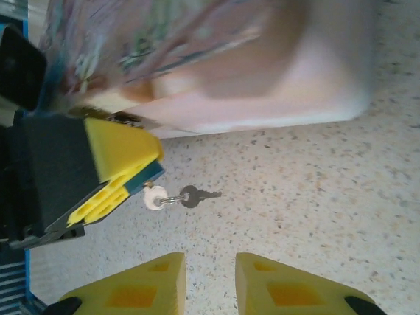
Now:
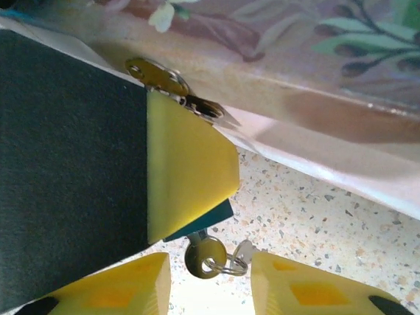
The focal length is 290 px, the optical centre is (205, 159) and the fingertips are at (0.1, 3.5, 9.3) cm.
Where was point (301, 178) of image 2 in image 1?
[235, 137]
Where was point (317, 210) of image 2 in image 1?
[250, 154]
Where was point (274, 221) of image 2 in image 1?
[230, 175]
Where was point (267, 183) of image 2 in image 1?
[219, 151]
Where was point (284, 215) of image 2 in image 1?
[234, 167]
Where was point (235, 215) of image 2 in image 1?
[207, 182]
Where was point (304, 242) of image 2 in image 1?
[250, 179]
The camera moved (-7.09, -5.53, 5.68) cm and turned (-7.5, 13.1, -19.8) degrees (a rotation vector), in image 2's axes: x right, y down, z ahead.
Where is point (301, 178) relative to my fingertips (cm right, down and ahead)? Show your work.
In image 1: (235, 137)
Lens distortion: small
Corrected for the turn = (235, 137) rotated by (7.5, -13.1, 19.8) degrees = (182, 99)
Shift in x = 182 - 301 = -119 px
Pixels from centre = 182 - 205 = -23 px
Depth = (focal length * move right - pixels from centre * move ahead) / shift = (290 * (-7.09) - (-23) * 5.68) / (-119) = (-2056.1 - (-130.64)) / (-119) = -1925.46 / (-119) = 16.2 cm
Right of the camera = (x - centre x) * depth / focal length = (301 - 205) * 16.2 / 290 = 5.4 cm
Down from the camera = (y - centre y) * depth / focal length = (178 - 159) * 16.2 / 290 = 1.1 cm
Offset = (right, down, depth) - fingertips = (5.4, 1.1, 16.2) - (0.1, 3.5, 9.3) = (5.3, -2.4, 6.9) cm
Is that point where the fingertips would close? no
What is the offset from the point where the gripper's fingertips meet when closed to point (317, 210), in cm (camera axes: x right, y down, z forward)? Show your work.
In image 1: (250, 154)
Lens distortion: small
Corrected for the turn = (250, 154) rotated by (7.5, -13.1, 19.8) degrees = (190, 121)
Shift in x = 190 - 317 = -127 px
Pixels from centre = 190 - 205 = -15 px
Depth = (focal length * move right - pixels from centre * move ahead) / shift = (290 * (-7.09) - (-15) * 5.68) / (-127) = (-2056.1 - (-85.2)) / (-127) = -1970.9 / (-127) = 15.5 cm
Right of the camera = (x - centre x) * depth / focal length = (317 - 205) * 15.5 / 290 = 6.0 cm
Down from the camera = (y - centre y) * depth / focal length = (210 - 159) * 15.5 / 290 = 2.7 cm
Offset = (right, down, depth) - fingertips = (6.0, 2.7, 15.5) - (0.1, 3.5, 9.3) = (5.9, -0.8, 6.2) cm
Is that point where the fingertips would close? no
